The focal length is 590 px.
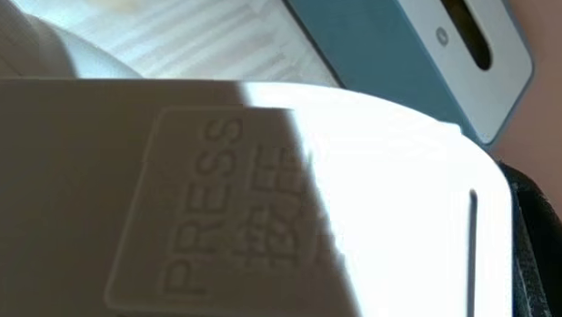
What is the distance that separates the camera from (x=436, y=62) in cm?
36.0

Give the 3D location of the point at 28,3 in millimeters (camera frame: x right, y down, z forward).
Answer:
(-121, -75, 320)

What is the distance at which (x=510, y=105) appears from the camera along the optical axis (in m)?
0.398

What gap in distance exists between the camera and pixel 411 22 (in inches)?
13.82

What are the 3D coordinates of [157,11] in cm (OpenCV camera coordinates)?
(-6.8, -8.3, 35.9)

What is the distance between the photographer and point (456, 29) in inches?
14.71

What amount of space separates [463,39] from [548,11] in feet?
0.311

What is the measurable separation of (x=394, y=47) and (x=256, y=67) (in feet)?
0.292

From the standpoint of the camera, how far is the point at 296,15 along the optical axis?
0.411 meters

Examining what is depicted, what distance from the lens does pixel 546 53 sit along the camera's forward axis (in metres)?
0.443

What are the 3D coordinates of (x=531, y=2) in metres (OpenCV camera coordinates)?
(0.187, -0.118, 0.423)

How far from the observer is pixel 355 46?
0.392m

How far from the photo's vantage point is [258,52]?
15.50 inches

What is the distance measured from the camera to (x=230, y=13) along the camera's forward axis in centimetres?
38.7
